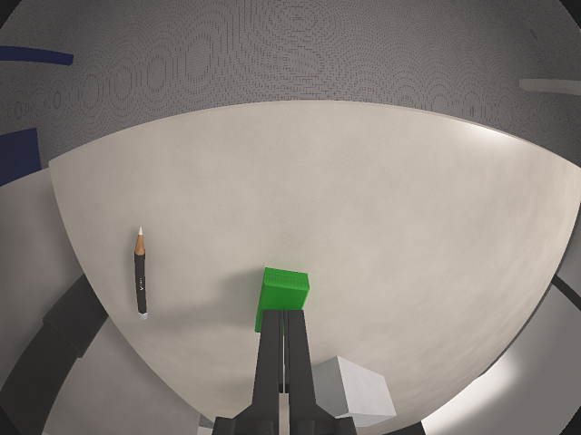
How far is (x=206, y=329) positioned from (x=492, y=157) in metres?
0.243

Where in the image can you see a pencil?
[140, 275]

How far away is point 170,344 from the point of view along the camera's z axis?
154 millimetres

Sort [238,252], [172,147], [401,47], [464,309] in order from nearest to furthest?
[172,147] → [238,252] → [464,309] → [401,47]

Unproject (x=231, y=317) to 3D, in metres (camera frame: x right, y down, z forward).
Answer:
(-0.041, 0.070, 0.136)

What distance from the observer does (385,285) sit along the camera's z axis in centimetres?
13.0

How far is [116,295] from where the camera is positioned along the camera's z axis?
13.0 cm

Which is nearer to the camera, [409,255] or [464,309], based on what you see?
[409,255]

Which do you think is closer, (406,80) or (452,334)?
(452,334)

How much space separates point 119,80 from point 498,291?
1265 millimetres

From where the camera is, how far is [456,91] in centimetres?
65.1

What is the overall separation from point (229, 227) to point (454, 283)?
17.7 centimetres

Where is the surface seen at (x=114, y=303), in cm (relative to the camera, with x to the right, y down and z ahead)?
(-15.4, 7.5, 13.4)

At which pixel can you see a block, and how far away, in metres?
(281, 293), 0.108 metres

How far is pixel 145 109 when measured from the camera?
0.655m

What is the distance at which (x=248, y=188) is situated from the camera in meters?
0.102

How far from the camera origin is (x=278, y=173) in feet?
0.326

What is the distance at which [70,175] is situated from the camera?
90 millimetres

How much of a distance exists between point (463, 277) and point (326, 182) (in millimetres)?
149
